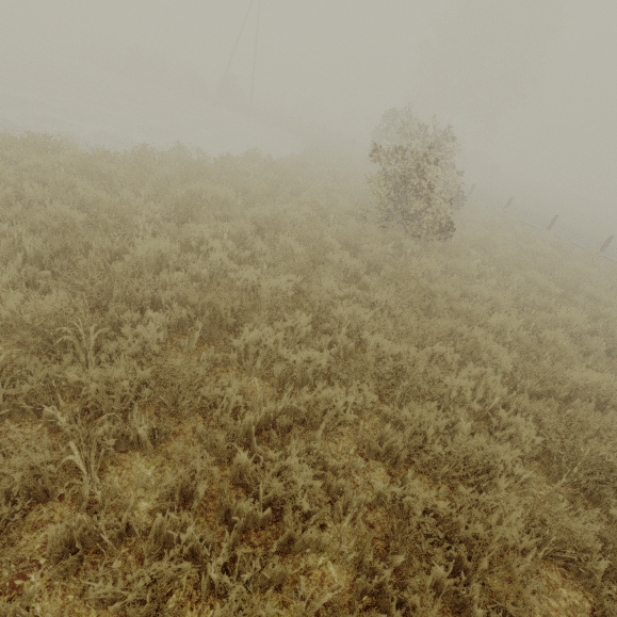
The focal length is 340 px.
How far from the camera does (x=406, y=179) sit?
9.37 metres

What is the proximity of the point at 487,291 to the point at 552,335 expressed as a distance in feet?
5.47

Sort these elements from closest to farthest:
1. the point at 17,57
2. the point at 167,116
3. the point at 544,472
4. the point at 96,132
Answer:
1. the point at 544,472
2. the point at 96,132
3. the point at 167,116
4. the point at 17,57

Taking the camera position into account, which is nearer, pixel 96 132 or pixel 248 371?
pixel 248 371

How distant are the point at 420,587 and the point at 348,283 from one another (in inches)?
181

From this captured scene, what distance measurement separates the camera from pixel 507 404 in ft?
14.9

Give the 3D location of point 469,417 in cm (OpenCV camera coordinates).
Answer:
(193, 130, 407)

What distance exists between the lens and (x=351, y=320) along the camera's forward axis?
16.2 ft

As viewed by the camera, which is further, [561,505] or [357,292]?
[357,292]

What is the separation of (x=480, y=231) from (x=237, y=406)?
11.9 m

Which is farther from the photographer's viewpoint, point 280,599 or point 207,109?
point 207,109

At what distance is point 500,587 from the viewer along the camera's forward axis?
277cm

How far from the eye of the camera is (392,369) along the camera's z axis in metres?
4.53

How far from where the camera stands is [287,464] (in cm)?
273

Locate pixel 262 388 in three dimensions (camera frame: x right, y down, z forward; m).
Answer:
(-0.53, 0.92, 3.90)

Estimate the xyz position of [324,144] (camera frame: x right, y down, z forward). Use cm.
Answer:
(119, -1227, 2567)

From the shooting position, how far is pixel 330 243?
770cm

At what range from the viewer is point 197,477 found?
2.72m

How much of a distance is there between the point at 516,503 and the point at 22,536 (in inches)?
145

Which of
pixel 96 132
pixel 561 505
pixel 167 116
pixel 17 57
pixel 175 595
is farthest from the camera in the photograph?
pixel 17 57

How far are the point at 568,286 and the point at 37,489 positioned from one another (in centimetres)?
1118
